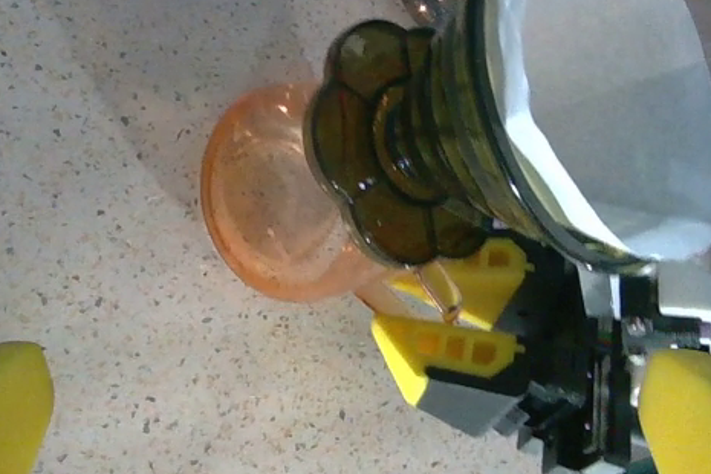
To aim straight at the white paper coffee filter at 618,86, how far up or down in the end effector's frame should the gripper travel?
A. 2 cm down
B. 2 cm up

B.

Is the smoky dripper at 435,138 positioned less than 10 cm from the arm's fingertips?
A. No
B. Yes

B.

does the gripper need to shift right to line up with the white paper coffee filter at 618,86
A. Yes
B. No

A.

Along the gripper's axis, how far is the white paper coffee filter at 618,86 ahead of the jaws?
A. 2 cm
B. 3 cm
C. 7 cm
D. 5 cm

C.

